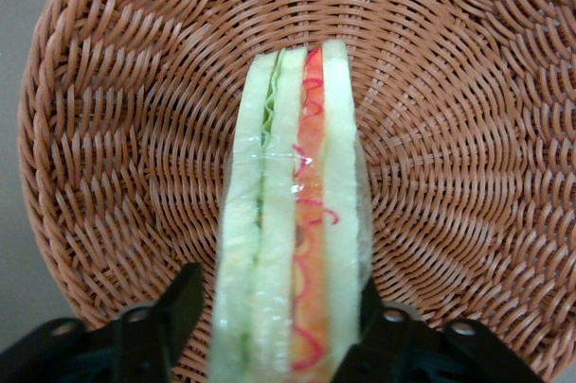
The basket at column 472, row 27 sideways from the fingers: how far?
A. 97 mm to the right B. 97 mm to the left
A. 97 mm to the right
How much more must the gripper move forward for its fingers to be level with the basket?
A. 87 mm B. 180 mm C. 371 mm D. 42 mm
D. 42 mm
Estimate the vertical offset, in the gripper's own frame, from the end-effector axis to the basket.
A. 115 mm down B. 115 mm up
B. 115 mm up
